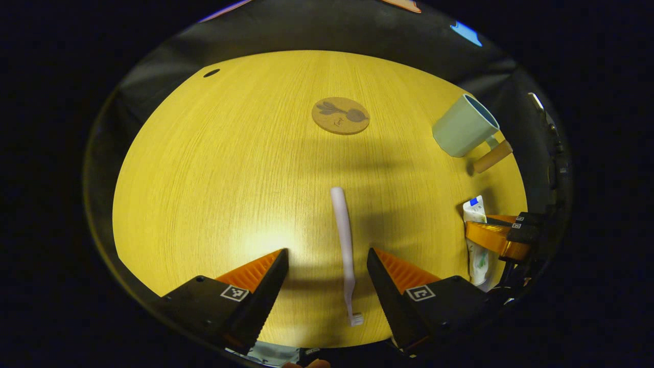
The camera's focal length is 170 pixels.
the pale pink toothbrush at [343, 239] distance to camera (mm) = 151
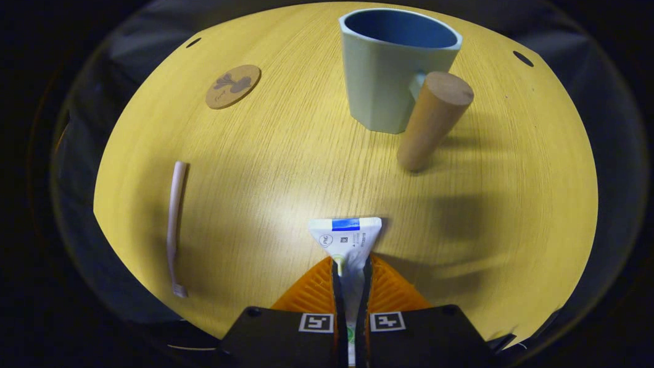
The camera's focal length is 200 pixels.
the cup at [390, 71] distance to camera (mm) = 92
